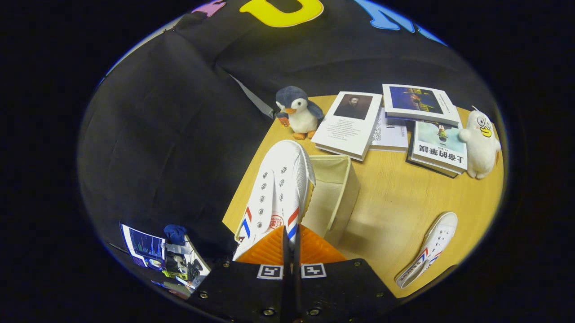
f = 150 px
**I need to know if the storage box located at [334, 193] is closer than 80 cm to the camera.**
yes

**Give the depth of the pale wooden table located at [404, 197] relative to the camera. A rough figure will do.**
28 cm

**depth from camera for the plush penguin located at [297, 112]
A rough figure will do.**
42 cm

**I'm trying to figure out how much farther back the spot at pixel [311, 83] is than the spot at pixel [294, 180]. Any idea? A rough figure will do.**
46 cm

**I need to know: is the spot at pixel [300, 180] over 26 cm from the camera?**
no

